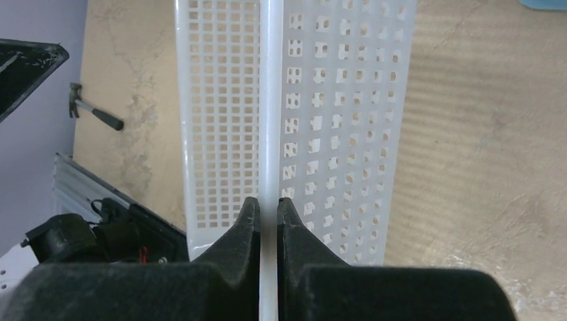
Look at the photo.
Camera-to-pixel x=126, y=132 range? Report lengths in millimetres. -> ~555 mm
What distance separates the basket at x=341, y=95 from the camera? Report lengths in millimetres. -> ~168 mm
Depth of pixel x=492, y=60 from the viewer? Report lengths in millimetres. -> ~282 mm
Quick one: how much further out is pixel x=87, y=17 than pixel x=449, y=218? Report lengths in millimetres. -> ~297 mm
depth from camera for pixel x=117, y=6
Report lengths in millimetres. -> ~551 mm
depth from camera for pixel x=464, y=7
Report lengths in millimetres. -> ~291 mm
